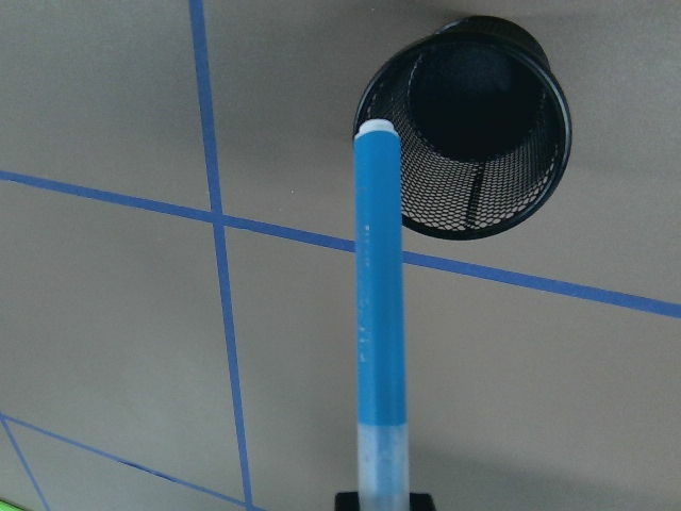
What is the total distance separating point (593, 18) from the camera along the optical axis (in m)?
0.251

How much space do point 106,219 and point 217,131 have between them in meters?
0.155

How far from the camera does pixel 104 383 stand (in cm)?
57.4

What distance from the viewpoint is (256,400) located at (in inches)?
19.67

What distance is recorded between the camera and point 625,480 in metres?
0.398

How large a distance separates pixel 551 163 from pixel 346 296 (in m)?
0.218

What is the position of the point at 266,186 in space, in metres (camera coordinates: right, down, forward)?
(-0.055, -0.050, 0.365)

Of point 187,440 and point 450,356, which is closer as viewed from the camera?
point 450,356

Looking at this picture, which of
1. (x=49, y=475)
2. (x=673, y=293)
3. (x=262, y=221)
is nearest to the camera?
(x=673, y=293)

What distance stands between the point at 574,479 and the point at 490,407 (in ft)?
0.328

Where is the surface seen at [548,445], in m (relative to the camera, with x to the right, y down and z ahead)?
(0.172, 0.159, 0.405)

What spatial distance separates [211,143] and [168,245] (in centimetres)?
11.4

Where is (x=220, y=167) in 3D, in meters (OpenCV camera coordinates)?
(-0.090, -0.065, 0.370)

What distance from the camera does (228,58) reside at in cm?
32.5

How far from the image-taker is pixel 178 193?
1.297ft

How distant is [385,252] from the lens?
151 mm

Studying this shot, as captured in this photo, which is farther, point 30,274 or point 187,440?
point 187,440

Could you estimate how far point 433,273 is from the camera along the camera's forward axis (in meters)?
0.357

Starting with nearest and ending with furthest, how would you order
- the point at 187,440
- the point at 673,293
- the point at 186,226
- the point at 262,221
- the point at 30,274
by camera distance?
the point at 673,293, the point at 262,221, the point at 186,226, the point at 30,274, the point at 187,440

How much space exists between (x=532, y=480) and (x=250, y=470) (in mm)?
312

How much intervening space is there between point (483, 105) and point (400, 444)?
215mm

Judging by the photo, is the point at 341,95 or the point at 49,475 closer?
the point at 341,95

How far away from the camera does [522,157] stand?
0.269 metres
